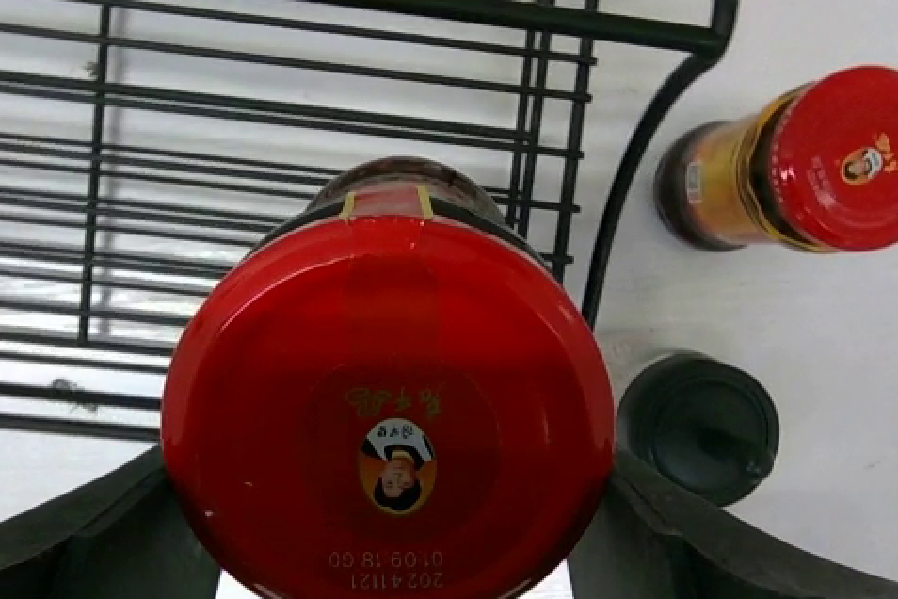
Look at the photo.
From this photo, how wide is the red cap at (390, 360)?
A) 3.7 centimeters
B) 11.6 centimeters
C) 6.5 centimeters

C)

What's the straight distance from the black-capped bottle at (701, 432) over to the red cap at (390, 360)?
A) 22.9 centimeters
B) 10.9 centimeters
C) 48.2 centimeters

A)

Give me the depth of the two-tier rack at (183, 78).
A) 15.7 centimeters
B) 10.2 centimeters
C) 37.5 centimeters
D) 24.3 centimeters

C)

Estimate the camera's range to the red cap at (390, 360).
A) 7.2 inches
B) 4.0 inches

B)

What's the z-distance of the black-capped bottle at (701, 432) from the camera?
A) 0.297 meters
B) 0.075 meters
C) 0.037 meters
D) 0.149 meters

A)

